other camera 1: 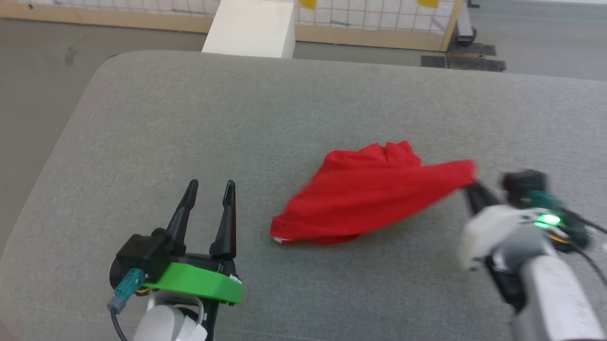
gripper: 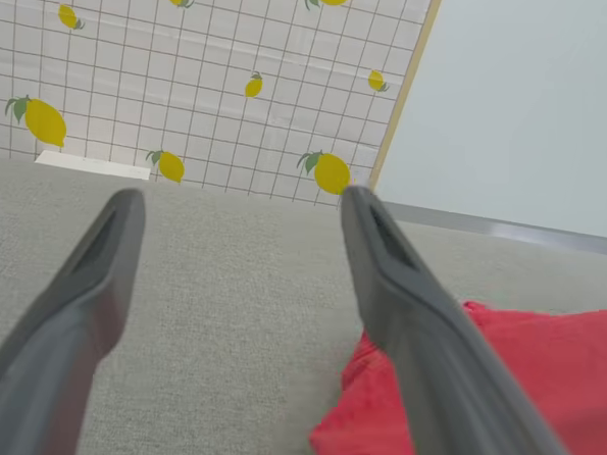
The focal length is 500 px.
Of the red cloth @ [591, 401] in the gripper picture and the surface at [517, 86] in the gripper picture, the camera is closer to the red cloth @ [591, 401] in the gripper picture.
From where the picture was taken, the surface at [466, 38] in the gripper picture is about 1103 millimeters away.
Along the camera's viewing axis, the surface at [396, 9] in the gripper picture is 906 millimeters out.
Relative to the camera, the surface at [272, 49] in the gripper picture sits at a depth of 897 millimeters.
